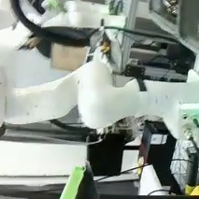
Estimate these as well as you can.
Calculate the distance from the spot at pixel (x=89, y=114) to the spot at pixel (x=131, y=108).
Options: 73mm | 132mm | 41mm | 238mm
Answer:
132mm
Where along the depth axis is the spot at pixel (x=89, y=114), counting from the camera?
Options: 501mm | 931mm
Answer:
931mm
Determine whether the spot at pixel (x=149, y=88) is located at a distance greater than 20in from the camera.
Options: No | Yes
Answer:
Yes
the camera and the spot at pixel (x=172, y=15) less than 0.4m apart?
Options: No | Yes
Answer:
No
